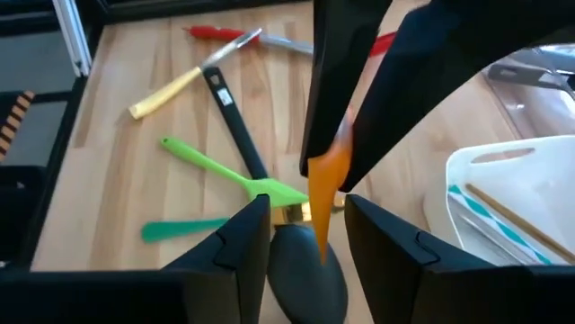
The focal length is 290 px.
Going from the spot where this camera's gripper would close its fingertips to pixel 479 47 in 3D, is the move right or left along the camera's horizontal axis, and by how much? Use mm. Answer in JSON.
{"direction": "right", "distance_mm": 41}

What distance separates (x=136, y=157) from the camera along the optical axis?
1.207 ft

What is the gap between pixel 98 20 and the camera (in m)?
0.476

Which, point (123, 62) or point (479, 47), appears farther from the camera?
point (123, 62)

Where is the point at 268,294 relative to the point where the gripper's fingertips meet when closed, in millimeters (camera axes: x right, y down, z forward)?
(-28, 113, 177)

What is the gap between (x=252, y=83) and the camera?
0.411m

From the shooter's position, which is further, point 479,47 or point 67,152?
point 67,152

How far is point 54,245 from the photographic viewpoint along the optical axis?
32.3 centimetres

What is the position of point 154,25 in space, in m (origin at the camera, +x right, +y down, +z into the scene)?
(-0.218, -0.223, 0.484)

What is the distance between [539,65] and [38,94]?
2.235 feet

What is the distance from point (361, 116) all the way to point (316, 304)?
0.219 m

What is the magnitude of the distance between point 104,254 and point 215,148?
0.167 meters

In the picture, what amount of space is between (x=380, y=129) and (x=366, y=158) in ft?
0.037

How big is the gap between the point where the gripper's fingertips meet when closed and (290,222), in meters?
0.191

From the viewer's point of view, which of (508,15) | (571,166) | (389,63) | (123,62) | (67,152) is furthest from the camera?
(123,62)

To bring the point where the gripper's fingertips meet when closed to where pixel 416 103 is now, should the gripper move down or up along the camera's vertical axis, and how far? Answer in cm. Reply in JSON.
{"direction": "up", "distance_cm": 3.5}

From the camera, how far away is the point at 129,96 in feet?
1.361

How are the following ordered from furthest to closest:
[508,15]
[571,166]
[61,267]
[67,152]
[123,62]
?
[123,62]
[67,152]
[61,267]
[571,166]
[508,15]

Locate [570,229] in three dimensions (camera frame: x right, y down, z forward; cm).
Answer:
(27.2, 6.6, 27.7)

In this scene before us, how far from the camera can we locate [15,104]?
422 mm

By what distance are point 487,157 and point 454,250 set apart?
275 mm

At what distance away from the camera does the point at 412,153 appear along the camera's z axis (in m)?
0.344

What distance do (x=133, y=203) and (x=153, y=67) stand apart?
21.7 centimetres

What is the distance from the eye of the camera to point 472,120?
0.359 metres

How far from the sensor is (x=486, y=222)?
27.6 centimetres

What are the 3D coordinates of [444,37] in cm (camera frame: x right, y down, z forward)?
(4.3, -3.3, 7.8)

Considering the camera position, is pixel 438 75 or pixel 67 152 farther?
pixel 67 152
